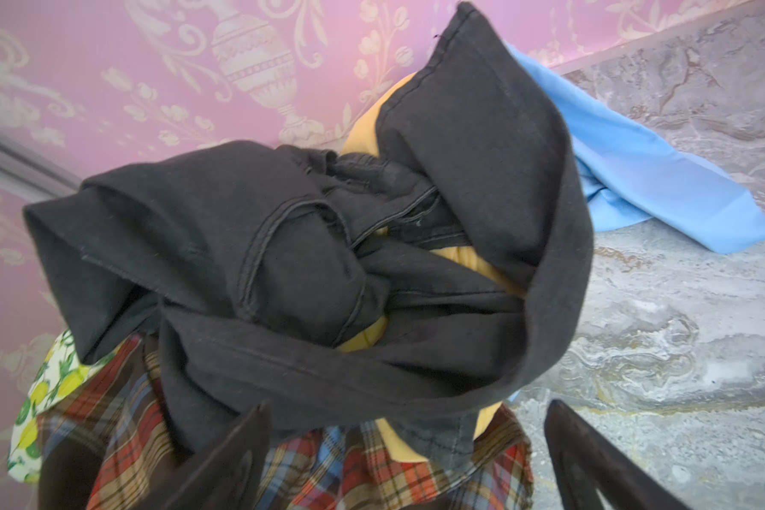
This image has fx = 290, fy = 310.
Q: Looking at the gripper, is the black garment at [311, 266] off to its left or its right?
A: left
Q: By how much should the gripper move forward to bring its tips level with the black garment at [311, 266]?
A: 9.8 centimetres
